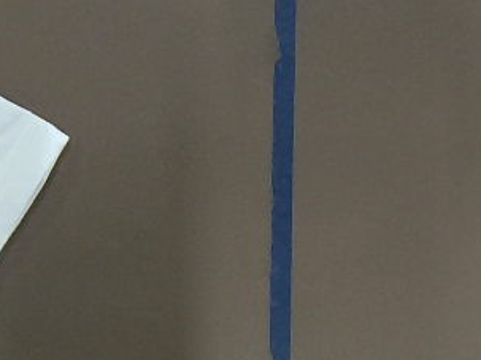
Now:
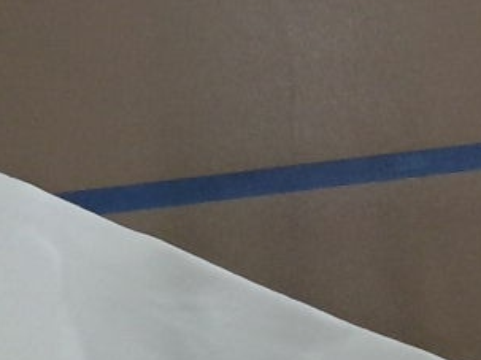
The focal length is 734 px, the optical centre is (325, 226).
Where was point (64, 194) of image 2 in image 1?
out of view
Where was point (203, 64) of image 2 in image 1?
out of view
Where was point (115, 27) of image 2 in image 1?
out of view
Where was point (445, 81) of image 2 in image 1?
out of view
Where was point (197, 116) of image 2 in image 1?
out of view
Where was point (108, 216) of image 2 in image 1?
out of view
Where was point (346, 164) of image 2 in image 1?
out of view
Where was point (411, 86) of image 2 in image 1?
out of view
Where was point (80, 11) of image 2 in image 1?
out of view
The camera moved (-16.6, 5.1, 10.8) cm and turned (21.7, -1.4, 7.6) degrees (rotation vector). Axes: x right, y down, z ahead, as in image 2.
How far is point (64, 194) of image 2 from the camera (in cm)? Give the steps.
Same point in image 1: out of view, so can't triangulate
Depth ≈ 25.3 cm
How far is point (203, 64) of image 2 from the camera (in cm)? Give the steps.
Same point in image 1: out of view, so can't triangulate
Depth ≈ 27.1 cm
